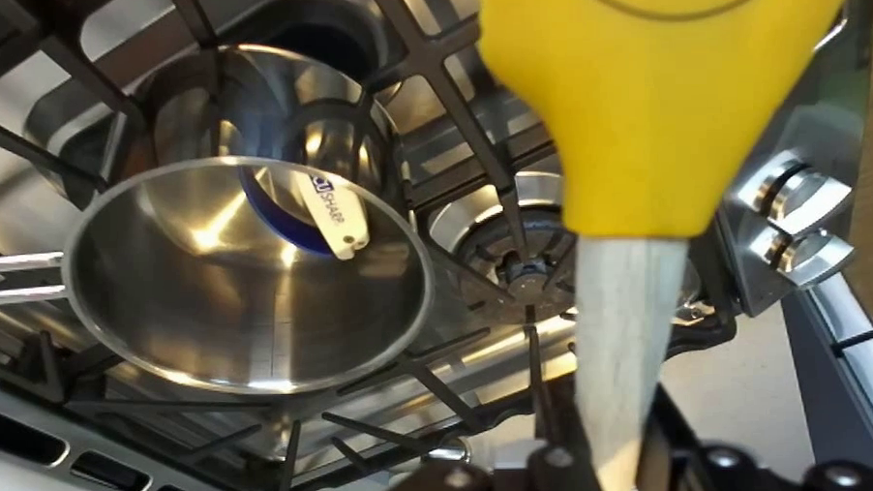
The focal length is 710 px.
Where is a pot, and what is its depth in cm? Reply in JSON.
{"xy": [245, 321], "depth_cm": 43.1}
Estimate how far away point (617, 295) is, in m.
0.138
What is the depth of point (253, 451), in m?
0.744
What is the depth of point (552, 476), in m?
0.119
